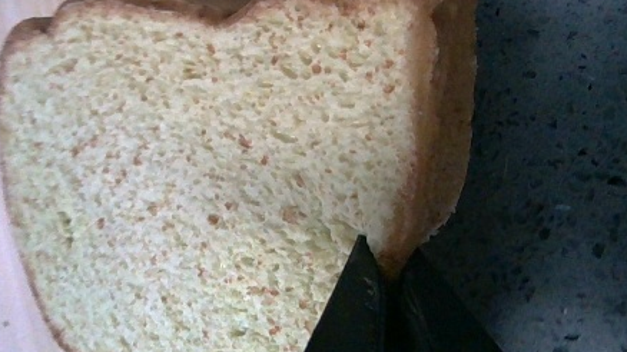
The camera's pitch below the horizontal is 50 deg.
